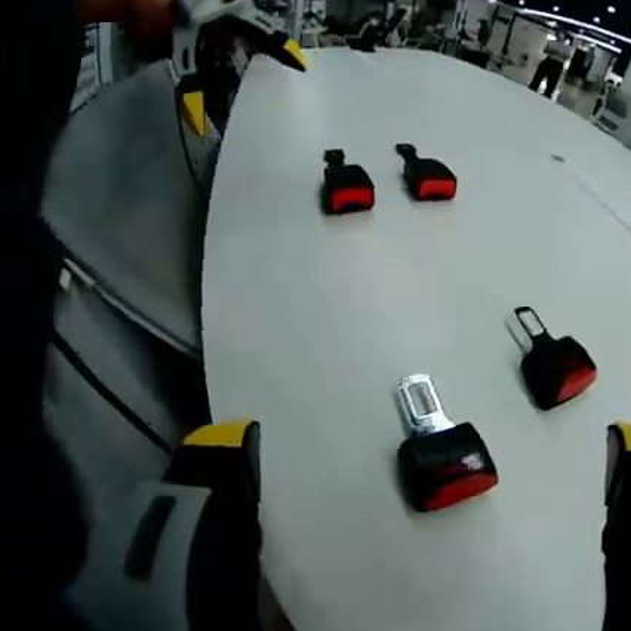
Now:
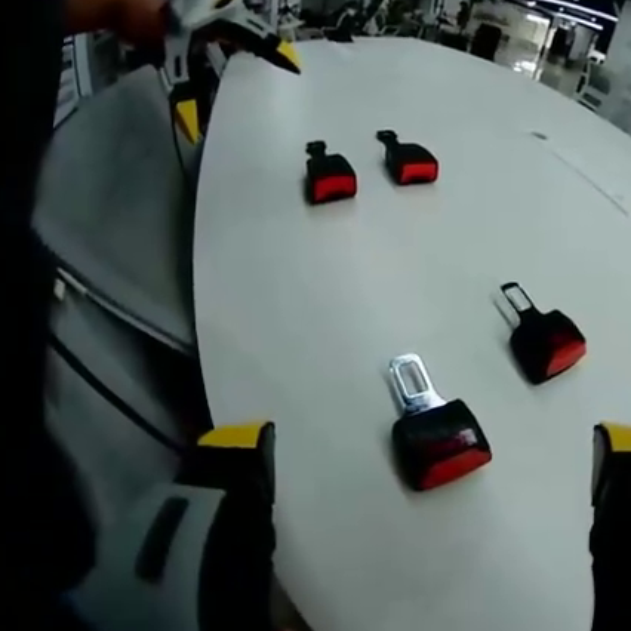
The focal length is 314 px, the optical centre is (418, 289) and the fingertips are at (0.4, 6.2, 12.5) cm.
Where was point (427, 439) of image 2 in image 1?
[434, 461]
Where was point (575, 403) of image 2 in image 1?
[584, 429]
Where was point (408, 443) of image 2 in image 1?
[415, 464]
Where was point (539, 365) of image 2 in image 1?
[550, 390]
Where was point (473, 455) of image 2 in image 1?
[479, 478]
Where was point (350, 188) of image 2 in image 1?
[367, 201]
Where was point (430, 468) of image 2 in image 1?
[435, 490]
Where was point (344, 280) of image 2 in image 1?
[358, 294]
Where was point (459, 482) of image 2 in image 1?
[465, 504]
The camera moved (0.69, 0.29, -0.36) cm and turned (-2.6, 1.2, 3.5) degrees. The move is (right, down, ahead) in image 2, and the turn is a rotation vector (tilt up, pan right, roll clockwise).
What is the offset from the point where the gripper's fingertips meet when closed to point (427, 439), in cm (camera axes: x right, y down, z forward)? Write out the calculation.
Same point in image 1: (434, 461)
Lens distortion: too large to triangulate
Depth ≈ 16.5 cm
Right of the camera ≈ 0.5 cm
Down from the camera ≈ 8.6 cm
Offset = (right, down, depth) - fingertips = (0.5, 8.6, 16.5) - (0.4, 6.2, 12.5) = (0.1, 2.4, 4.0) cm
Would the fingertips close on that exact spot? no
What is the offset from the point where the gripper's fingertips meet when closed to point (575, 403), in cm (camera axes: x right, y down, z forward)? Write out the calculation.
Same point in image 1: (584, 429)
Lens distortion: too large to triangulate
Depth ≈ 21.3 cm
Right of the camera ≈ 12.4 cm
Down from the camera ≈ 9.0 cm
Offset = (right, down, depth) - fingertips = (12.4, 9.0, 21.3) - (0.4, 6.2, 12.5) = (12.0, 2.8, 8.8) cm
Would the fingertips close on that exact spot? no
